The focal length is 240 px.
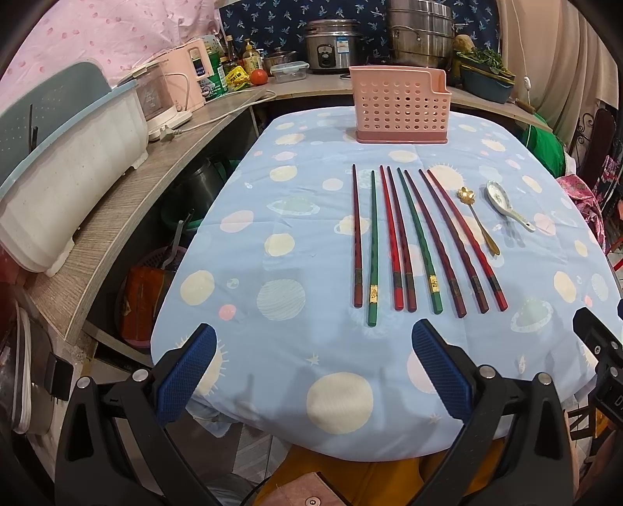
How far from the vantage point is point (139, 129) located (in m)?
0.34

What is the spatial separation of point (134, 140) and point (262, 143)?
0.28m

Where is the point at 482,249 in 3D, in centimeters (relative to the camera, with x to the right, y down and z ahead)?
(19.7, -0.3, 22.8)

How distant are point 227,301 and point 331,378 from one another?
5.16 inches

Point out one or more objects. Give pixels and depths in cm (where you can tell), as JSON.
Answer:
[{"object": "gold spoon", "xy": [477, 217], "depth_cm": 25.8}, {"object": "back ledge", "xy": [226, 105], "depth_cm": 54.8}, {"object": "table", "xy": [295, 217], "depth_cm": 30.2}, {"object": "tomato", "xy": [258, 76], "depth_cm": 77.2}, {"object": "stacked steel steamer pot", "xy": [421, 33]}, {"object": "china spoon", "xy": [506, 206], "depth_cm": 25.9}]

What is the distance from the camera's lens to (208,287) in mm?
251

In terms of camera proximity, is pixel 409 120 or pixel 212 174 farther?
pixel 212 174

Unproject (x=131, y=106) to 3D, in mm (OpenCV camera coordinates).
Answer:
(-351, -283, 296)

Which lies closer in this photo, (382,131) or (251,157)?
(382,131)

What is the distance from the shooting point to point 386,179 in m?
0.33

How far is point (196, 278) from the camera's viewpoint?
263 mm

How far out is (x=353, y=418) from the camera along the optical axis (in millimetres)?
152

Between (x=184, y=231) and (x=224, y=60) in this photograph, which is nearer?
(x=184, y=231)

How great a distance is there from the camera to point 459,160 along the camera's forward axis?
1.111ft

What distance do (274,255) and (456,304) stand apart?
0.652 ft

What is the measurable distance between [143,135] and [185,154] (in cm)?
13.6

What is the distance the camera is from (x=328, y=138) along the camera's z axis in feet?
1.45

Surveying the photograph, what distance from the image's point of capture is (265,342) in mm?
204
